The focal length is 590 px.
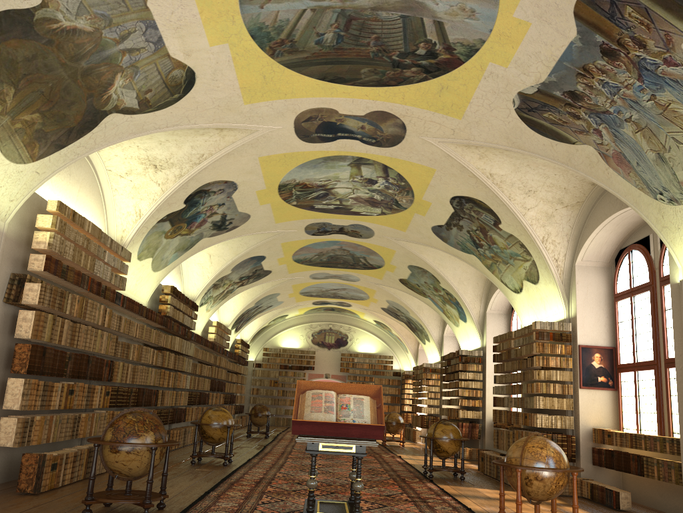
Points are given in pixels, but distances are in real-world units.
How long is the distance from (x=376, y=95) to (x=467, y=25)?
9.16ft

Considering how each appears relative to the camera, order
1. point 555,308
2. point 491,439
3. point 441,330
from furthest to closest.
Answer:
point 441,330, point 491,439, point 555,308

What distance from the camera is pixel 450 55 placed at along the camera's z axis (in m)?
9.71

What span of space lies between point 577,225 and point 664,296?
8.93 ft

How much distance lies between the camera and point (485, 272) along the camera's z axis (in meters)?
18.1

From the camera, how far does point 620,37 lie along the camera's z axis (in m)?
7.89

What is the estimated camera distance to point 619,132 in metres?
9.38

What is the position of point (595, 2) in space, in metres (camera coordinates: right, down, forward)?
(3.26, -3.42, 7.61)

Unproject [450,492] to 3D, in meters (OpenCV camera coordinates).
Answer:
(2.27, 4.67, 12.32)

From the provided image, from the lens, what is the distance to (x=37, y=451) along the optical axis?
1131 cm

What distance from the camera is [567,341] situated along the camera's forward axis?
45.2 ft

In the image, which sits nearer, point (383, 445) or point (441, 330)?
point (383, 445)

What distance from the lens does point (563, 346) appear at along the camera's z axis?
45.2 feet

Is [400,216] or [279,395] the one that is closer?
[400,216]

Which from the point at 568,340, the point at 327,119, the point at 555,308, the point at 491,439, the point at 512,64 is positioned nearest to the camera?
the point at 512,64

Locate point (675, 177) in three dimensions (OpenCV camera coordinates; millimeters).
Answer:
(5120, -1391, 9052)

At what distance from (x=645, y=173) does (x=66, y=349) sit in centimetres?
1145

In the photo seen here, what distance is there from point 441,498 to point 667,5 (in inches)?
348

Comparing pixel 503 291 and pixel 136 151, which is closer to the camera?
pixel 136 151

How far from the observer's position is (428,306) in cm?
2892

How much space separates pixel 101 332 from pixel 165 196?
3475 mm

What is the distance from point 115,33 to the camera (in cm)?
839

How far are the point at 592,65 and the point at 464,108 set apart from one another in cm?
286
